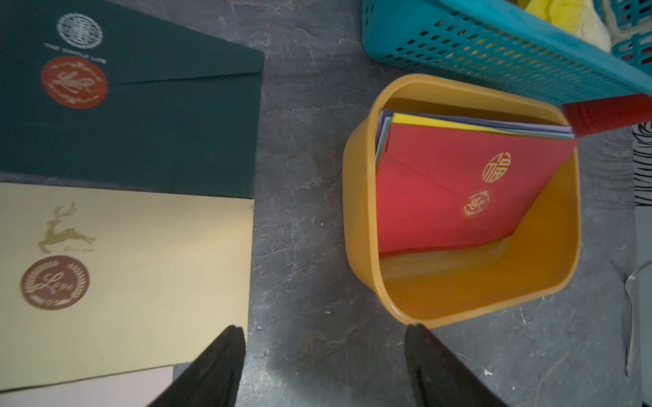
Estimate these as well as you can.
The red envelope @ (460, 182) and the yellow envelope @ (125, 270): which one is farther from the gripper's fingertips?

the red envelope

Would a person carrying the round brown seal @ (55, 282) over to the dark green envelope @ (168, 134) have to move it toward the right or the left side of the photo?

right

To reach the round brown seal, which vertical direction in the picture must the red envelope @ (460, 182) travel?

down

